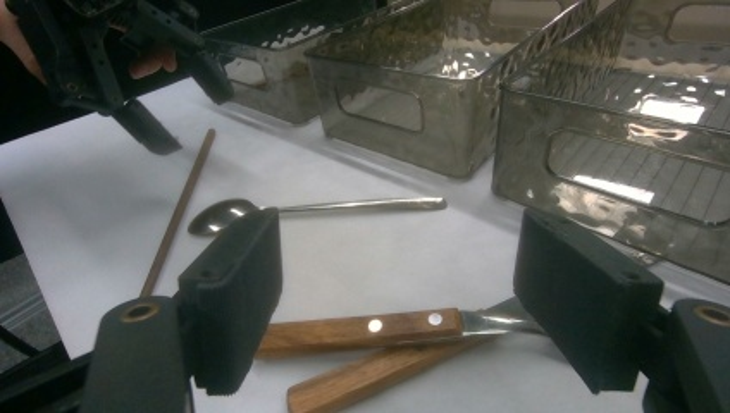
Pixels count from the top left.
Question: How far into the scene is the point at (202, 217), counting from the camera?
a: 0.276 m b: 0.146 m
Answer: a: 0.276 m

Question: How far into the scene is the point at (424, 379), counting from the camera?
a: 0.092 m b: 0.167 m
Answer: b: 0.167 m

Question: How far into the scene is the point at (646, 212), counting from the camera?
a: 0.365 m b: 0.187 m
Answer: b: 0.187 m

Question: How far into the scene is the point at (21, 300), counting from the camera?
a: 1.630 m b: 1.086 m
Answer: b: 1.086 m

Question: How far into the scene is the point at (376, 55), counting from the camera?
a: 0.379 m b: 0.228 m
Answer: a: 0.379 m

Question: How far into the scene is the point at (581, 336), counting from the camera?
a: 0.154 m b: 0.079 m
Answer: b: 0.079 m

